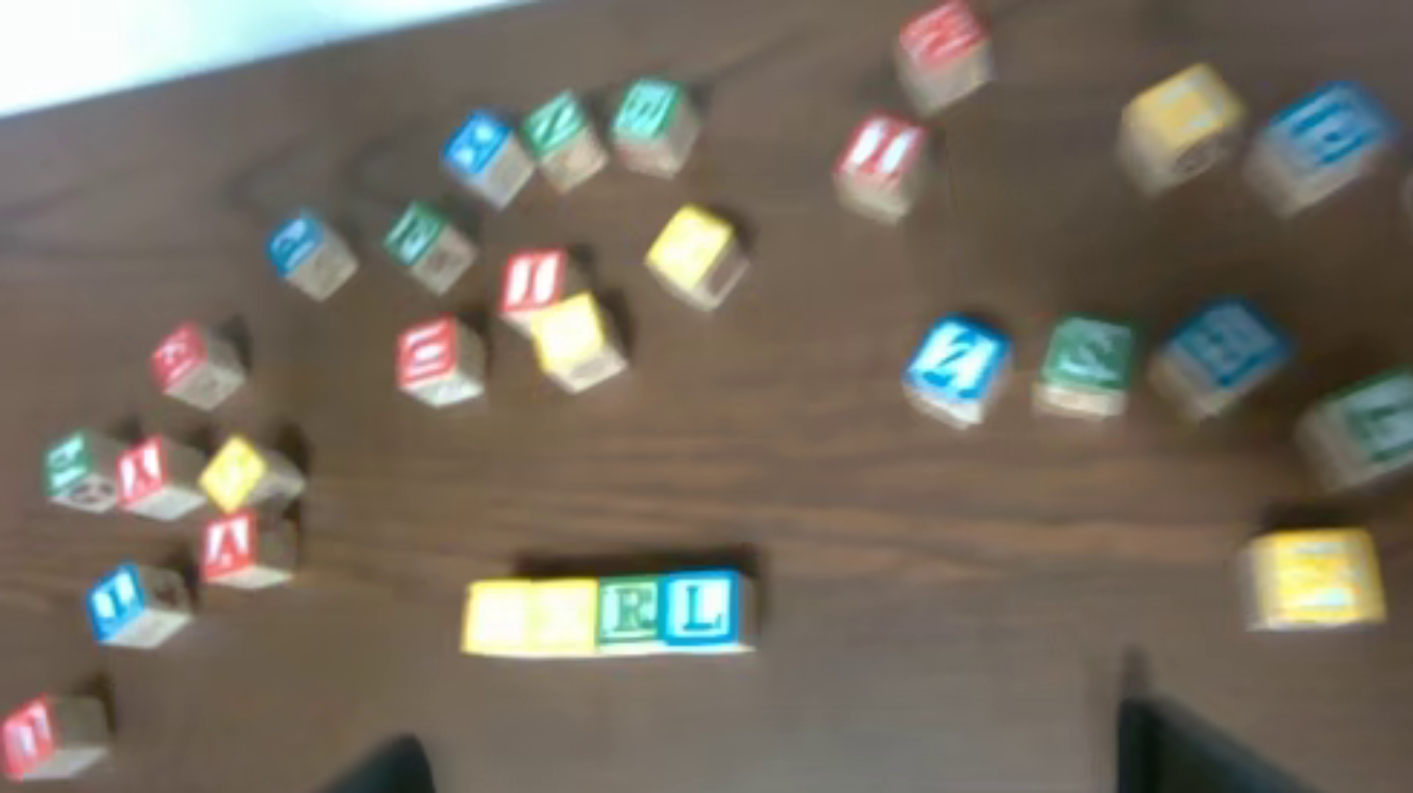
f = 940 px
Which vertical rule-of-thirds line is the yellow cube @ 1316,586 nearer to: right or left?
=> right
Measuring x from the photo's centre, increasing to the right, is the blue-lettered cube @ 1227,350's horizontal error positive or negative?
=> positive
